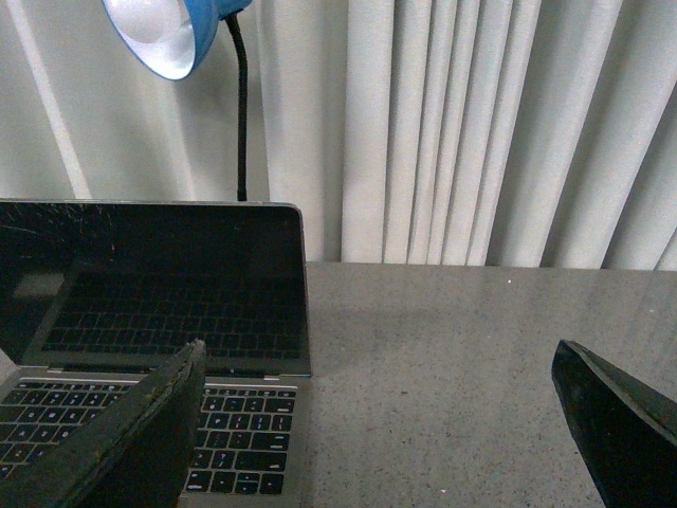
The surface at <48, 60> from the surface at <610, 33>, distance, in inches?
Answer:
The real-world distance between the surface at <48, 60> and the surface at <610, 33> is approximately 25.3 in.
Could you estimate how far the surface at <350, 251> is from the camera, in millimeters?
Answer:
The depth of the surface at <350, 251> is 636 mm.
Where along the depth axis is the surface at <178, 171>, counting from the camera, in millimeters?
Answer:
The distance between the lens and the surface at <178, 171> is 587 mm.
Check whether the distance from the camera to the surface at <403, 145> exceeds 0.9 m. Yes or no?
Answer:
no
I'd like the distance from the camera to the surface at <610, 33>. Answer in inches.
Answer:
In this image, the depth of the surface at <610, 33> is roughly 18.2 in.
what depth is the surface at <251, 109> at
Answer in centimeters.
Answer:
The surface at <251, 109> has a depth from the camera of 54.4 cm.
